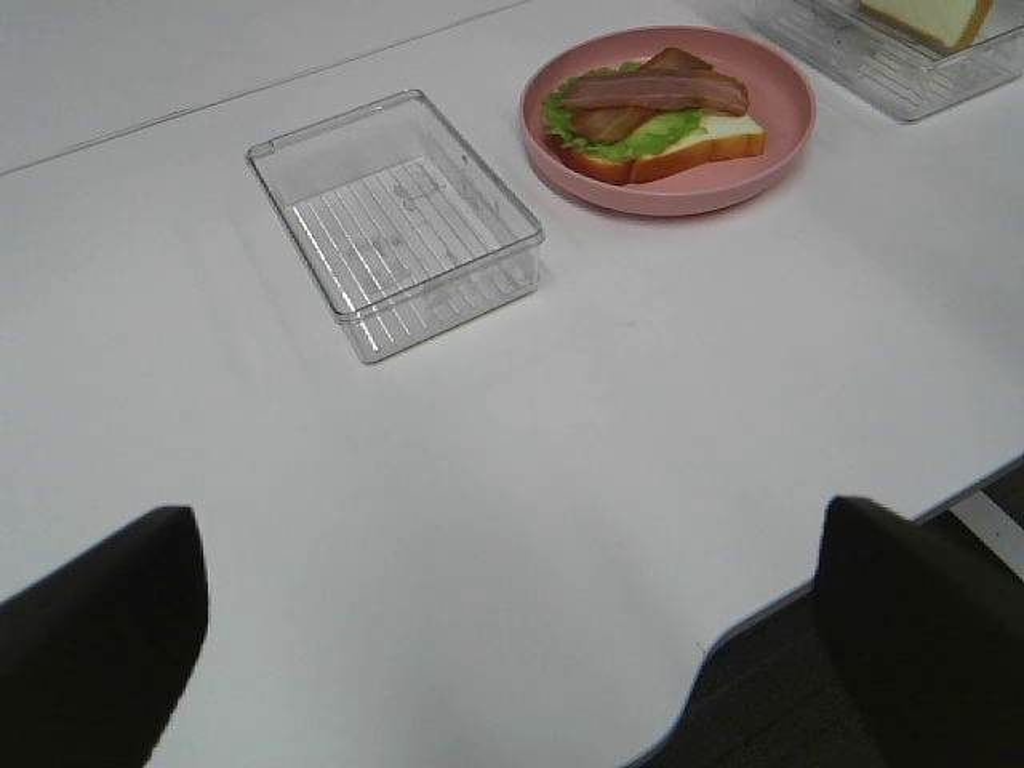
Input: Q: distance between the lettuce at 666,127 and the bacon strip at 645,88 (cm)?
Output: 3.9 cm
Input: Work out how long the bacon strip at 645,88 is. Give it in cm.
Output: 12.7 cm
